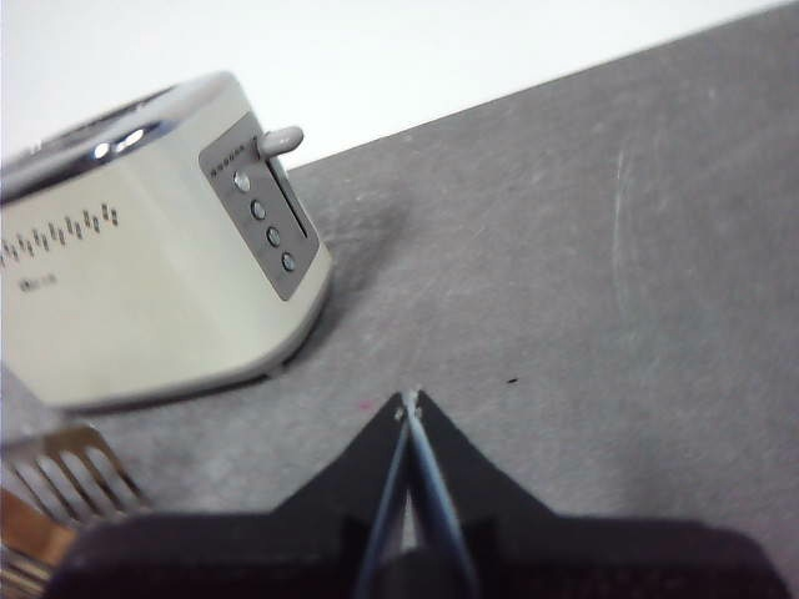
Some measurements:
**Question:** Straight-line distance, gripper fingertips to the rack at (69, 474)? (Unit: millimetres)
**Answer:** ~313 mm

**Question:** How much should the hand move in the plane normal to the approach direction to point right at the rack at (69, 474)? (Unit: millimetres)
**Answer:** left: 207 mm; down: 153 mm

